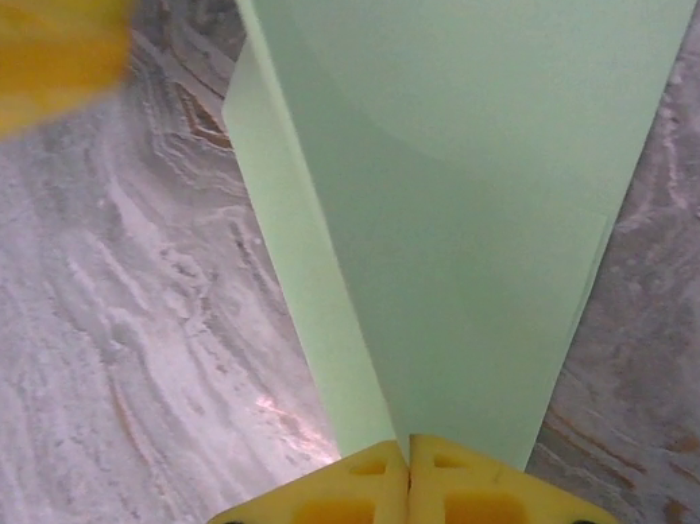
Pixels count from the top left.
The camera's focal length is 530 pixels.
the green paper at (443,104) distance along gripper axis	0.05 m
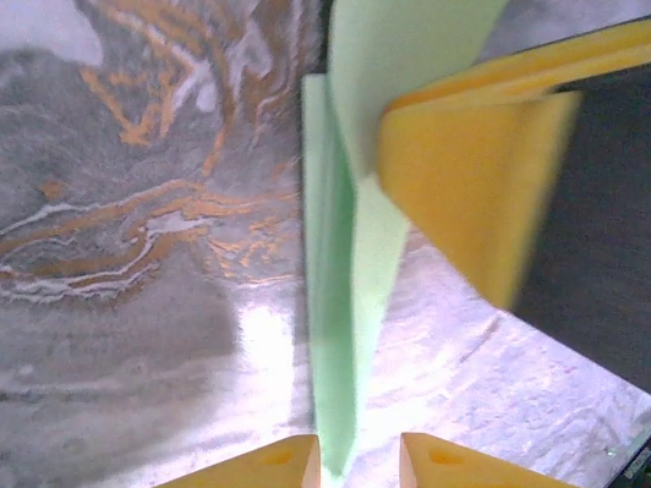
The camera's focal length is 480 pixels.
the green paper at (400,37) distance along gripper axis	0.04 m
